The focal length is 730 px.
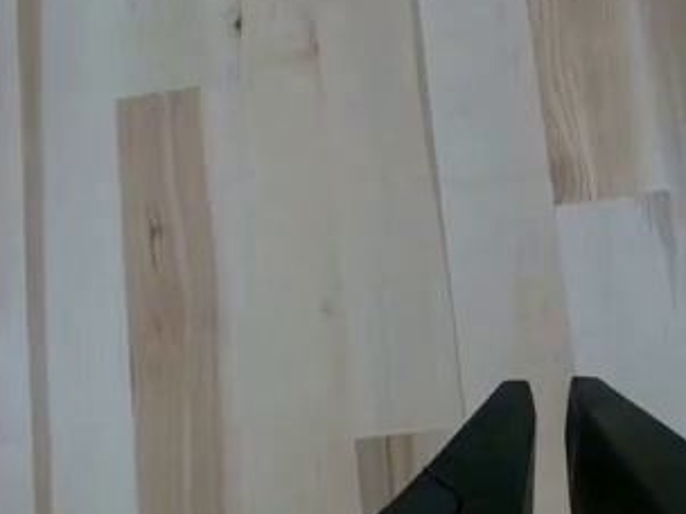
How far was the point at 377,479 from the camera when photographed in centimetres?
27.3

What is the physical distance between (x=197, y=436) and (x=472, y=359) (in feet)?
0.37

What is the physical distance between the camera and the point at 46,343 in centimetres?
32.0

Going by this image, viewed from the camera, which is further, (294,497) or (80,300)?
(80,300)

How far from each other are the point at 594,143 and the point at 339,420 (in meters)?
0.14

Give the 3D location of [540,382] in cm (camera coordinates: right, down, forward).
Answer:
(7.3, 4.7, 26.2)

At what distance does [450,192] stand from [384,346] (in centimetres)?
6.4

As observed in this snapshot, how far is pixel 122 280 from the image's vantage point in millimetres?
316

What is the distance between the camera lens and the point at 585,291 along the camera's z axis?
0.26 m

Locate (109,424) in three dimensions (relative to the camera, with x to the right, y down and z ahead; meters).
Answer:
(-0.090, 0.067, 0.307)

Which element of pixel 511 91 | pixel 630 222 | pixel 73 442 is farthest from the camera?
pixel 73 442

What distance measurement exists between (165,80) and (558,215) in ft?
0.57

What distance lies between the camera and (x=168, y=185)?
0.32m

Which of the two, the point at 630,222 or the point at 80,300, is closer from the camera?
the point at 630,222

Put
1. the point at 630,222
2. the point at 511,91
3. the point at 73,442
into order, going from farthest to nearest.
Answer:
the point at 73,442 > the point at 511,91 > the point at 630,222

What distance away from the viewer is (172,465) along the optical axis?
297 millimetres

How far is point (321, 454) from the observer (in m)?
0.28

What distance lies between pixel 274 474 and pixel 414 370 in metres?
0.07

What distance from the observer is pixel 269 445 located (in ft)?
0.94

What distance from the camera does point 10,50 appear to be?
348 mm

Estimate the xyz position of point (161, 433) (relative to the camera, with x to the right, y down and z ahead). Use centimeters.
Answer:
(-6.9, 7.0, 30.0)

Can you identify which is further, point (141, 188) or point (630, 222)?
point (141, 188)

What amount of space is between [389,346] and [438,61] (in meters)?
0.12
